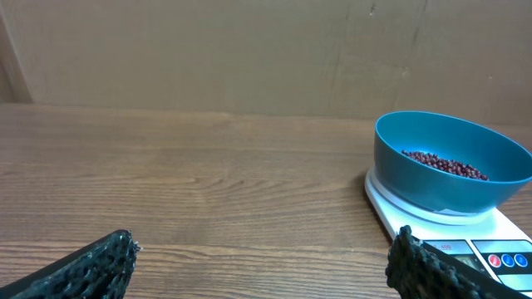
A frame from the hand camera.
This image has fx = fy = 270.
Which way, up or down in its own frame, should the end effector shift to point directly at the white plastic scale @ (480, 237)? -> down
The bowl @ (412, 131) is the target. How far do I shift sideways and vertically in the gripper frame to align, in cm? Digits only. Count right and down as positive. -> [21.5, 7.8]
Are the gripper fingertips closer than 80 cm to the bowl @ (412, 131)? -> yes
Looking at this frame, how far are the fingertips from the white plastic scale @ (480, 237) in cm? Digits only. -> 31.9
